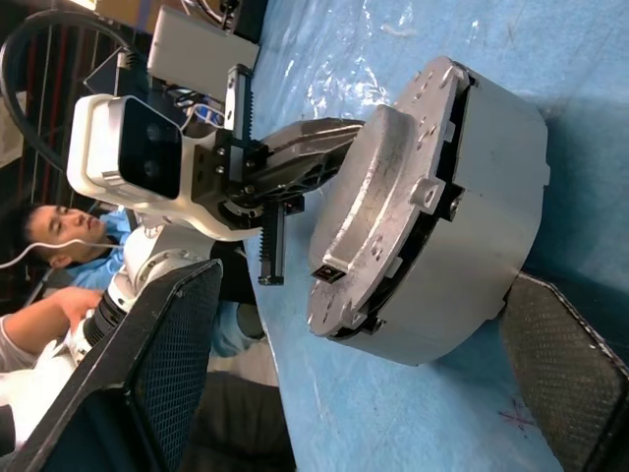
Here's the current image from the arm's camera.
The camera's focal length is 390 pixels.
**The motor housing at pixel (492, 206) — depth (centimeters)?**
8.2

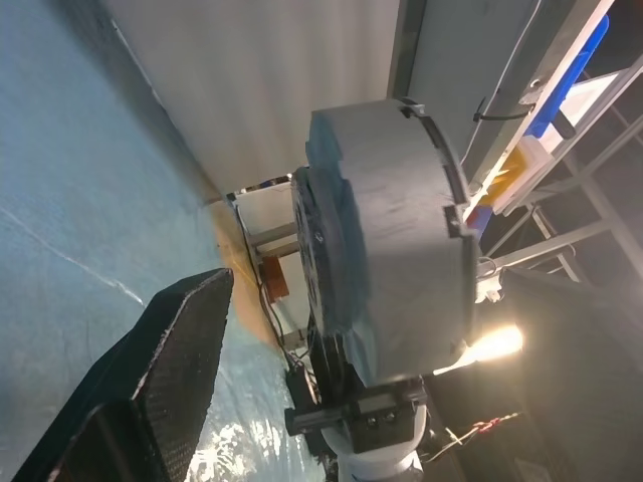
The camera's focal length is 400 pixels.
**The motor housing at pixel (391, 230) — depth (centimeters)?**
8.9

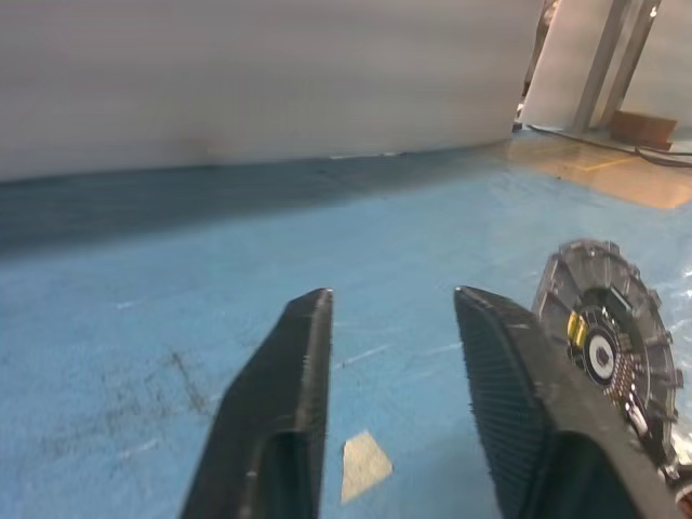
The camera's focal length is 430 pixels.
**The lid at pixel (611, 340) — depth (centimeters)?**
17.4

